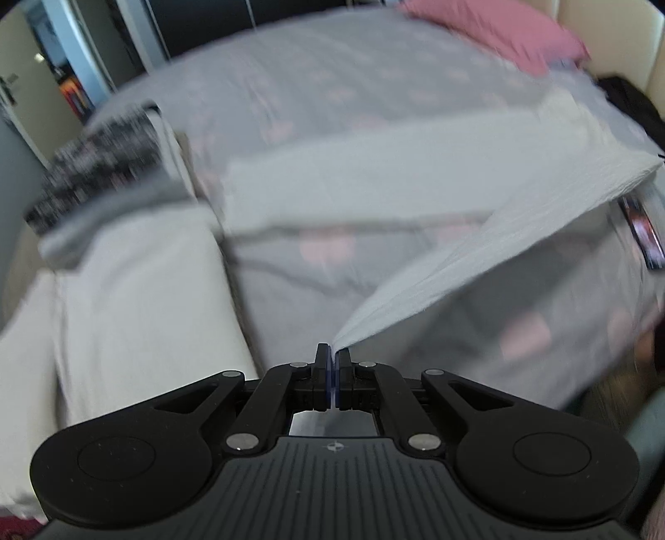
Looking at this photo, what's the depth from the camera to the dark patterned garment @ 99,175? around 30.3 centimeters
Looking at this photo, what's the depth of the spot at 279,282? around 37.2 centimeters
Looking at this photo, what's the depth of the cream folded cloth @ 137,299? around 26.9 centimeters
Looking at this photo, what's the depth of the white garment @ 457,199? around 40.9 centimeters
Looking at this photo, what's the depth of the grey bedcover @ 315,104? around 59.1 centimeters
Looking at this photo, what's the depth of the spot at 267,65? around 76.9 centimeters
